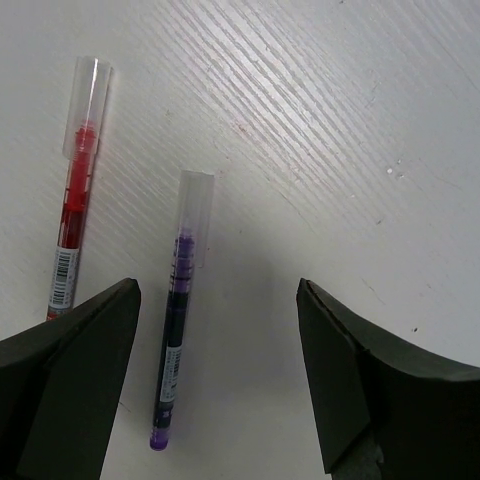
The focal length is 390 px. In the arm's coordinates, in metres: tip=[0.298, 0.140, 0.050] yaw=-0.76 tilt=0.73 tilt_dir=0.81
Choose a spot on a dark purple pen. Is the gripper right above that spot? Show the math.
Dark purple pen: pixel (197, 185)
Where the gripper would land: (221, 268)
Error right in the picture ≈ -0.010 m
Error up in the picture ≈ 0.038 m
Picture right, in the arm's axes = (cos(yaw), sin(yaw)) = (cos(-0.76), sin(-0.76)) = (0.725, -0.689)
Picture up, in the arm's axes = (-sin(yaw), cos(yaw)) = (0.689, 0.725)
Move = error right · picture right + error up · picture up = -0.010 · (0.725, -0.689) + 0.038 · (0.689, 0.725) = (0.019, 0.034) m
Goal = tip + move = (0.298, 0.140) + (0.019, 0.034) = (0.317, 0.174) m
Distance to move = √(0.019² + 0.034²) = 0.039 m
Lined up (within 0.02 m)? 0.039 ≥ 0.02, so no
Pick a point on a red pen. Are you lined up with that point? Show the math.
Red pen: pixel (92, 72)
Where the gripper would land: (221, 268)
Error right in the picture ≈ -0.056 m
Error up in the picture ≈ 0.087 m
Picture right, in the arm's axes = (cos(yaw), sin(yaw)) = (cos(-0.76), sin(-0.76)) = (0.725, -0.689)
Picture up, in the arm's axes = (-sin(yaw), cos(yaw)) = (0.689, 0.725)
Move = error right · picture right + error up · picture up = -0.056 · (0.725, -0.689) + 0.087 · (0.689, 0.725) = (0.019, 0.102) m
Goal = tip + move = (0.298, 0.140) + (0.019, 0.102) = (0.317, 0.242) m
Distance to move = √(0.019² + 0.102²) = 0.104 m
Lined up (within 0.02 m)? 0.104 ≥ 0.02, so no
